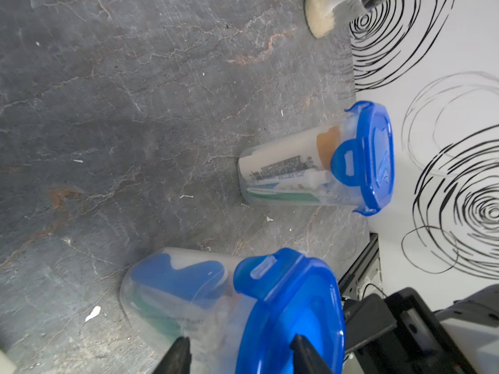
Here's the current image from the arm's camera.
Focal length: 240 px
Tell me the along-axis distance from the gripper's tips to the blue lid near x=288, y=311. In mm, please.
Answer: ~6 millimetres.
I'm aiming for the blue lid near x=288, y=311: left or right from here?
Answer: Right.
